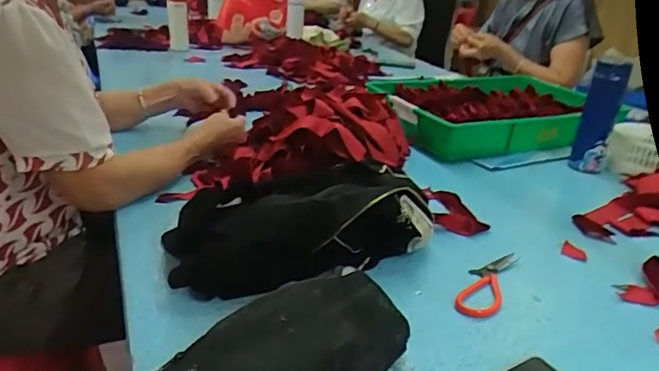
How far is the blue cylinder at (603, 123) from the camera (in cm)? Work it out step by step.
Edge pixels: (616, 62), (584, 172)
Physical size ≈ 22.3 cm
Apparent size = √((616 − 584)² + (172 − 62)²) = 115 px
Focal length ≈ 500 px
Distance = focal length × physical size / apparent size = 500 × 22.3 / 115 = 97.0 cm
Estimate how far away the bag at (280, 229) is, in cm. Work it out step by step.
Edge pixels: (164, 248), (428, 204)
Physical size ≈ 35.8 cm
Apparent size = √((428 − 164)² + (248 − 204)²) = 268 px
Distance = focal length × physical size / apparent size = 500 × 35.8 / 268 = 66.8 cm
